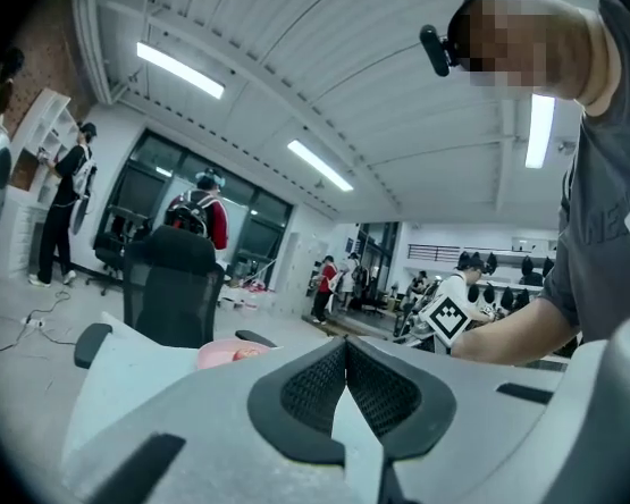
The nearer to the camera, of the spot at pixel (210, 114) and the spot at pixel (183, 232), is the spot at pixel (183, 232).
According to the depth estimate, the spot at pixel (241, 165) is 3.14 m from the camera.
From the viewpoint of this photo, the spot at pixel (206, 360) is 0.38 m away.
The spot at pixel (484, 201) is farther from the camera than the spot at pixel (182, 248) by 1.34 m.
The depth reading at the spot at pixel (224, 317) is 2.57 m.
